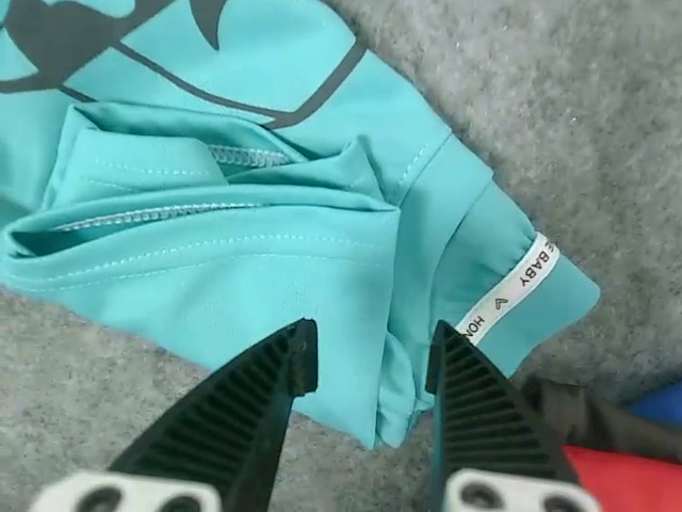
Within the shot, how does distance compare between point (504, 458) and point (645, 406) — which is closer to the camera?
point (504, 458)

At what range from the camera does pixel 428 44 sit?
0.165m

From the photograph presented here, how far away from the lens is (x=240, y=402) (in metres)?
0.097

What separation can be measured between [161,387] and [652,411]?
19.4 centimetres

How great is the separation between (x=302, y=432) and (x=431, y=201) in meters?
0.109

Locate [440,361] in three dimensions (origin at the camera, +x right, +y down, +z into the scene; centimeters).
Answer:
(2.4, 2.5, 11.2)

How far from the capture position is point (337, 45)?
0.160 m

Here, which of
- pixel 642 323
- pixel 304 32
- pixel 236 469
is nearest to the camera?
pixel 236 469

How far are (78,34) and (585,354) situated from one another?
22.4 cm

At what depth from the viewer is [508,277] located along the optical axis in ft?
0.582

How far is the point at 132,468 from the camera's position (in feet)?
0.256

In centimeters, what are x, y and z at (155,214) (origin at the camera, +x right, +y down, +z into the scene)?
(-6.2, -1.2, 16.5)

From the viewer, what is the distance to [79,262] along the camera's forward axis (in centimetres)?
16.3

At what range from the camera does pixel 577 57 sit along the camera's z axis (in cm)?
17.0

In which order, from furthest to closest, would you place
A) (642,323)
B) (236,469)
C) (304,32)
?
(642,323)
(304,32)
(236,469)

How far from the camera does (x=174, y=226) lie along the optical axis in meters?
0.163

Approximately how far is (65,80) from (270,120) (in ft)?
0.228

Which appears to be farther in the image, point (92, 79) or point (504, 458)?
point (92, 79)

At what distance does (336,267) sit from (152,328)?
0.232ft

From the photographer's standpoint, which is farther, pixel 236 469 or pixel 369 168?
pixel 369 168

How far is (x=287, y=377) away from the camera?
113mm

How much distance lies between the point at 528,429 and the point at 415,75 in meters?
0.123

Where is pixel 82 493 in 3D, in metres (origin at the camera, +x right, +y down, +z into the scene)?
(-0.037, 0.035, 0.070)
